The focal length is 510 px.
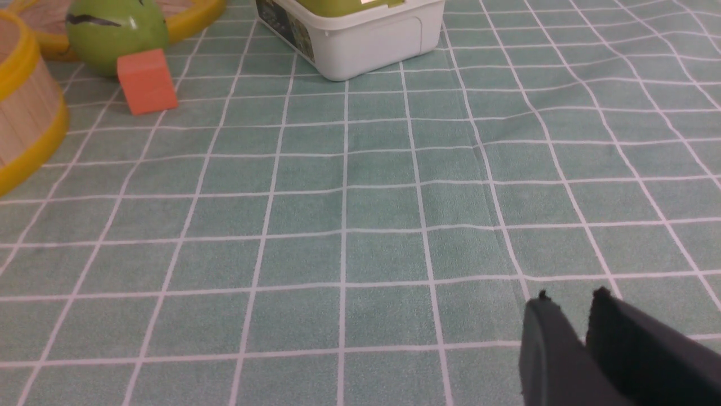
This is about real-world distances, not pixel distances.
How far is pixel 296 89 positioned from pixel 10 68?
0.201 m

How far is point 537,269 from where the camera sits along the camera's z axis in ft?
0.929

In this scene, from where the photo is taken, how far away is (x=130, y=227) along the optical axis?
1.038ft

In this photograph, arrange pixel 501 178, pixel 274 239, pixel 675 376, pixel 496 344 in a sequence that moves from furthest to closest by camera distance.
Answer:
1. pixel 501 178
2. pixel 274 239
3. pixel 496 344
4. pixel 675 376

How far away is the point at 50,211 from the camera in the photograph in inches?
12.95

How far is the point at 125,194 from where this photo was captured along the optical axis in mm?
339

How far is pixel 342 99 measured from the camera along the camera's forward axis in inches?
16.60

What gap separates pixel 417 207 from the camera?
32.2 centimetres

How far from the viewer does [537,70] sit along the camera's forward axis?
0.449m

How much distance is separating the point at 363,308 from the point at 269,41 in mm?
341

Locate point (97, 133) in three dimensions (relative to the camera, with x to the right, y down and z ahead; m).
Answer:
(-0.210, -0.060, 0.395)

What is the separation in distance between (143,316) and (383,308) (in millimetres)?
125

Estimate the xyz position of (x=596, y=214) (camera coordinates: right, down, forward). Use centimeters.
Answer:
(13.8, 0.1, 31.4)

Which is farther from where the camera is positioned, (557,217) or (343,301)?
(557,217)

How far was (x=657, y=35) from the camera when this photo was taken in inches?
19.00

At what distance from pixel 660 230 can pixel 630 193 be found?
3.4 centimetres

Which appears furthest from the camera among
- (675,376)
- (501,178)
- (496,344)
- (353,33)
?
(353,33)

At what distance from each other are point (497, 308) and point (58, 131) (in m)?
0.344

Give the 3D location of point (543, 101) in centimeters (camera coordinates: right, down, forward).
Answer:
(13.8, -8.9, 41.0)

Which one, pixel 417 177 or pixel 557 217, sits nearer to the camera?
pixel 557 217

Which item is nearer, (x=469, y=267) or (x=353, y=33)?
(x=469, y=267)

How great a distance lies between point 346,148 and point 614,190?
7.18 inches

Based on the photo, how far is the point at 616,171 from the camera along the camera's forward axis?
0.343 m
